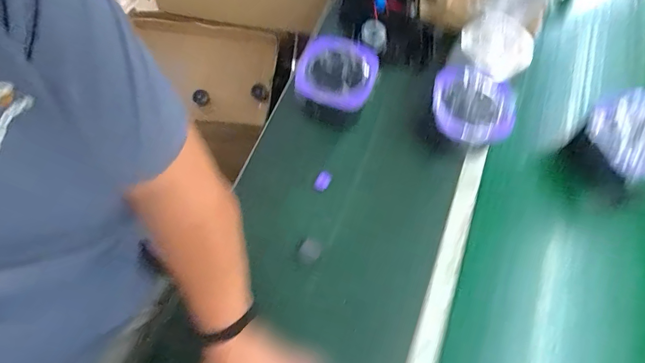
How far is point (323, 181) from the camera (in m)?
0.71
